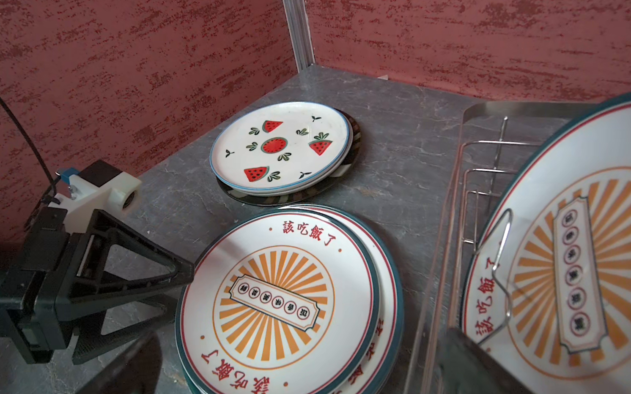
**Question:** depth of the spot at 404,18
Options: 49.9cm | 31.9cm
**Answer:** 49.9cm

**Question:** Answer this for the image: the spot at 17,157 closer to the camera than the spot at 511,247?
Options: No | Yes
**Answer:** No

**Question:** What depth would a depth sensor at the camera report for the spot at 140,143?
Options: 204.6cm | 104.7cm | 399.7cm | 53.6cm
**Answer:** 53.6cm

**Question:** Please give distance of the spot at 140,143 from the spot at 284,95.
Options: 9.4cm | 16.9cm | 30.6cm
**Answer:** 30.6cm

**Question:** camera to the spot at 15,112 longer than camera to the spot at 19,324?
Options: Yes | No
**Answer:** Yes

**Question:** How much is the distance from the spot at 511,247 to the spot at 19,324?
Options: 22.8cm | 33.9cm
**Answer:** 33.9cm

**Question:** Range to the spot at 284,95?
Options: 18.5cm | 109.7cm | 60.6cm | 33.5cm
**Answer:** 60.6cm

